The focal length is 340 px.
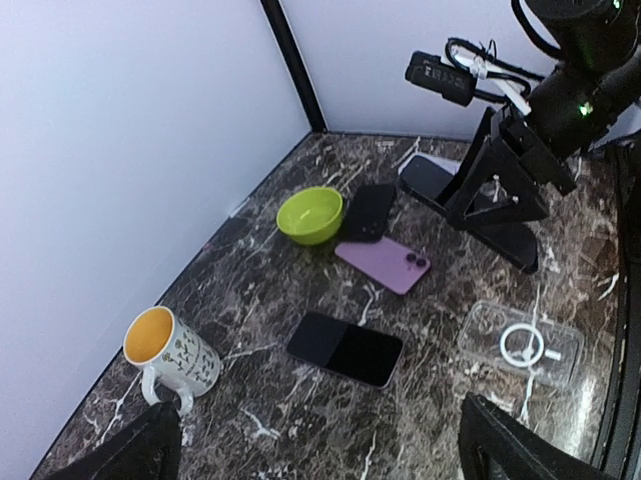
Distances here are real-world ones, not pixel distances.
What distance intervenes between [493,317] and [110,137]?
25.33 inches

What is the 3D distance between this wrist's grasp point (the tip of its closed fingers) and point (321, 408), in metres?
0.321

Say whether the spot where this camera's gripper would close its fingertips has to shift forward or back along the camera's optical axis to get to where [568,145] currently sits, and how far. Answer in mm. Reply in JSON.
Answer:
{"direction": "forward", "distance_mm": 96}

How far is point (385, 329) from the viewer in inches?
16.75

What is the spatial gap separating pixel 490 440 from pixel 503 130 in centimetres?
19.6

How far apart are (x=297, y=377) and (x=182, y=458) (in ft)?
0.653

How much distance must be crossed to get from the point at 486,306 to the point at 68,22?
75.8 centimetres

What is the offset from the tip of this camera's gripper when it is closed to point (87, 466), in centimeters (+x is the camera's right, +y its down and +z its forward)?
(-5.2, -0.5, -4.0)

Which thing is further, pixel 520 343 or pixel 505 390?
pixel 520 343

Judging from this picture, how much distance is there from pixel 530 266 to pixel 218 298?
1.542ft

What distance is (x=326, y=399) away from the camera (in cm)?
38.5

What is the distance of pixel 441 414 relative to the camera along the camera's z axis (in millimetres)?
326

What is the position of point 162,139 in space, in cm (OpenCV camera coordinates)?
(-28.0, -19.1, 58.4)

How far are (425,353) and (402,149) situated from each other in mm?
446

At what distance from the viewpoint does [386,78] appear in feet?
2.341

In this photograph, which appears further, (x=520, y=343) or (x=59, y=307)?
(x=59, y=307)

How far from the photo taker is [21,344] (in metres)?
0.414

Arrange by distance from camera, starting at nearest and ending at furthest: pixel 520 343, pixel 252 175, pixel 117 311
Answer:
pixel 520 343 < pixel 117 311 < pixel 252 175

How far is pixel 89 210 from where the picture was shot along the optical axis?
0.497 metres

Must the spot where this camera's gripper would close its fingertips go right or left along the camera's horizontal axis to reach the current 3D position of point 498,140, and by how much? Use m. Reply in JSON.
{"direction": "right", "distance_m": 0.116}

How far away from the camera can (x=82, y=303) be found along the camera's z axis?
1.657 feet

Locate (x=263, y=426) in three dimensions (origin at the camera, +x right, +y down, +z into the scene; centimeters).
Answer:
(-6.0, 23.0, 38.2)

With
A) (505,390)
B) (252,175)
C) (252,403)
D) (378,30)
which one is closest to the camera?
(505,390)

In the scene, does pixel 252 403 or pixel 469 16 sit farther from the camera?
pixel 469 16

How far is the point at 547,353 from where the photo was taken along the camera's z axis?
32.0 centimetres

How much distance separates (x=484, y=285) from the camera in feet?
1.358

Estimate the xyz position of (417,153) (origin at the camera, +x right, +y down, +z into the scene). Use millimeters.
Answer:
(208, -174, 645)
